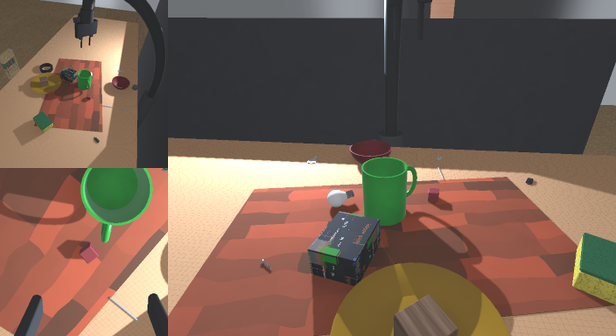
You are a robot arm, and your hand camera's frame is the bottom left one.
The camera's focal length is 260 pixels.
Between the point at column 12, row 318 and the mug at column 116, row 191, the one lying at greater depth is the point at column 12, row 318.
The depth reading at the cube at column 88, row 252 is 426 millimeters.
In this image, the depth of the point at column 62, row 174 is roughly 410 millimeters.
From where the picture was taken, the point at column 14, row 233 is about 446 millimeters away.
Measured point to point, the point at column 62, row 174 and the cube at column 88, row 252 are 133 millimeters apart.
